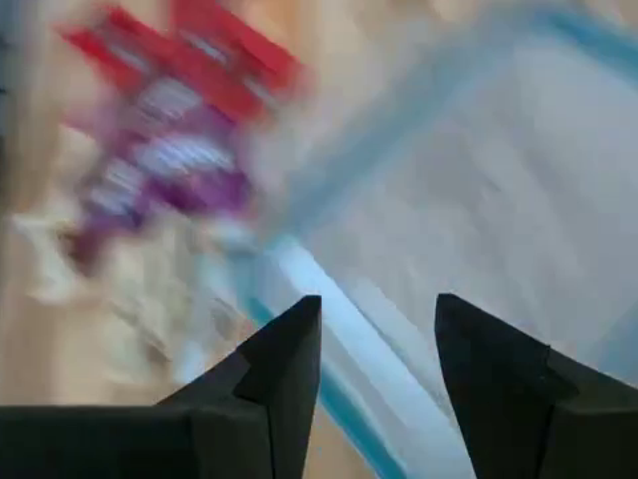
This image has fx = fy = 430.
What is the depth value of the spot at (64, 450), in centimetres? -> Looks like 3.6 centimetres.
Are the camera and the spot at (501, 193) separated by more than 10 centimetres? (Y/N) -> Y.
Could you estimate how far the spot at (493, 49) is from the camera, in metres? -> About 0.241 metres from the camera.
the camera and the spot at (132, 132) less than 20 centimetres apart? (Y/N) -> N.
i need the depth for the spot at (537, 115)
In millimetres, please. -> The camera is 218 millimetres from the spot at (537, 115).
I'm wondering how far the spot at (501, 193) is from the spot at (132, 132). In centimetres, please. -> 22.4 centimetres or so.
